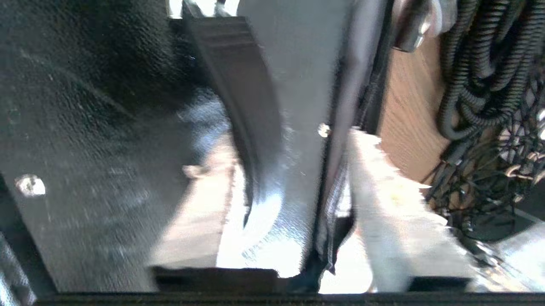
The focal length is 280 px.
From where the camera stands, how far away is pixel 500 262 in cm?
54.3

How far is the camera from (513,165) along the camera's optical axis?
1.917 feet

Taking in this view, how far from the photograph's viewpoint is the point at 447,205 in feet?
2.098

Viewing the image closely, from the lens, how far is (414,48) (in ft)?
1.181

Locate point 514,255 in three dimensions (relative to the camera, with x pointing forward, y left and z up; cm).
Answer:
(53.8, -47.5, -19.8)

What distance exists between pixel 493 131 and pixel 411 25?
405 mm

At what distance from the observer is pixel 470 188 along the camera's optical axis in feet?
2.159

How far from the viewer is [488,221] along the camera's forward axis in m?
0.634

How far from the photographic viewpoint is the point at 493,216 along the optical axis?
0.650 m

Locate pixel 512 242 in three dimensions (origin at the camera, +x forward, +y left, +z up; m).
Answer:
(0.568, -0.496, -0.181)

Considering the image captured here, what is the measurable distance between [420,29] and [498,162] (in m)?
0.447

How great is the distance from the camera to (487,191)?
0.665 m

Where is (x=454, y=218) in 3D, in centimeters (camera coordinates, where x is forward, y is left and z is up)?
(65.9, -43.5, -15.3)

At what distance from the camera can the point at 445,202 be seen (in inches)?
24.85
